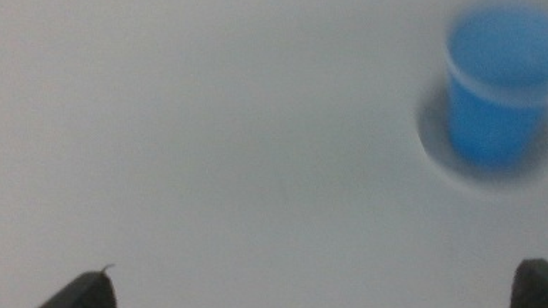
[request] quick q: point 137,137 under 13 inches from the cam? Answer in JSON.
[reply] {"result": false}
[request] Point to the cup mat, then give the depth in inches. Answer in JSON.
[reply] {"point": [439, 141], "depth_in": 16.2}
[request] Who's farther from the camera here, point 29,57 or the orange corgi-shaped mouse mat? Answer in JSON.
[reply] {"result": null}
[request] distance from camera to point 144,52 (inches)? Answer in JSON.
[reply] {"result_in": 19.4}
